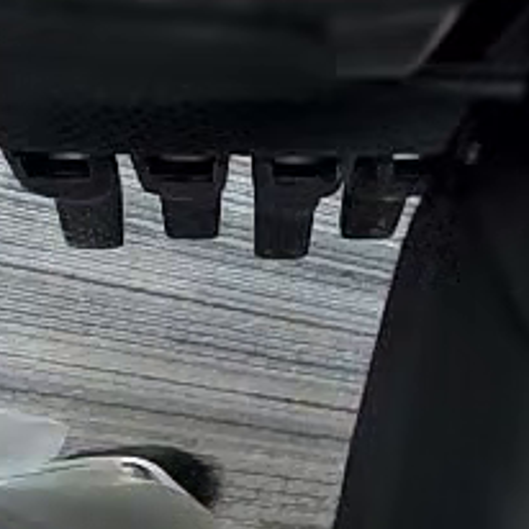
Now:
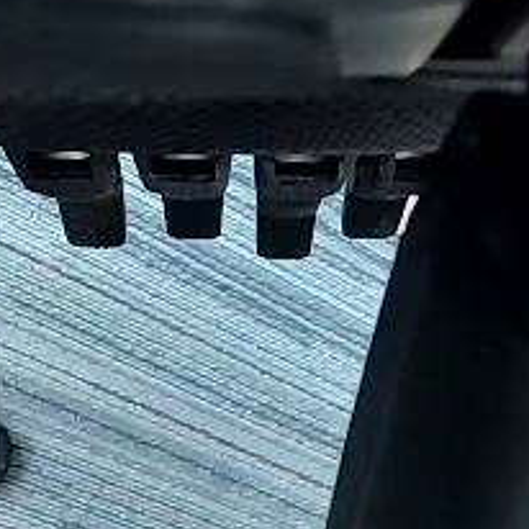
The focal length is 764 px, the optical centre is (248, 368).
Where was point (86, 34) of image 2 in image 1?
on the gripper
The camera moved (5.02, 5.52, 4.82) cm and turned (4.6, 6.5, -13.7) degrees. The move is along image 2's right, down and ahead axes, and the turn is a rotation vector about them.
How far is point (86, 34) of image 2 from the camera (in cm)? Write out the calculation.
In image 1: it moves with the camera, so can't triangulate
Depth by eye ≈ 5.4 cm
